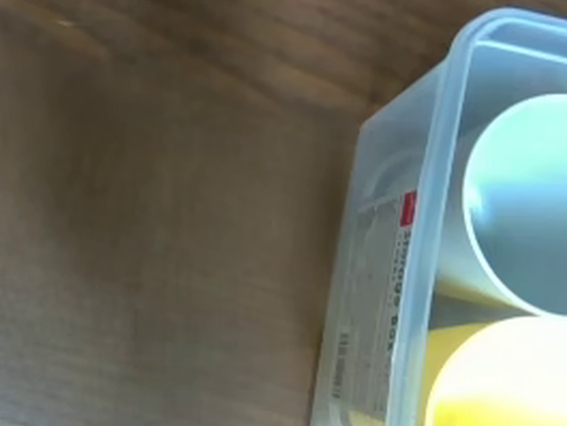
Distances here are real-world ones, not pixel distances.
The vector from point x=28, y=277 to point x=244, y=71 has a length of 13.2 centimeters.
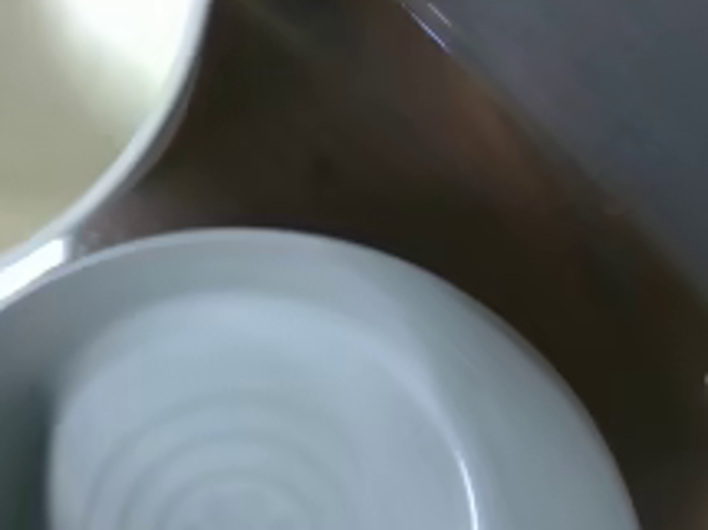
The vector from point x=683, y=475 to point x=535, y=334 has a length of 4.0 centimeters.
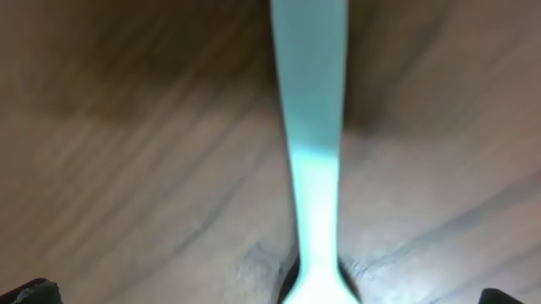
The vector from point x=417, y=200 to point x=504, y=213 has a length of 3.0 centimeters.
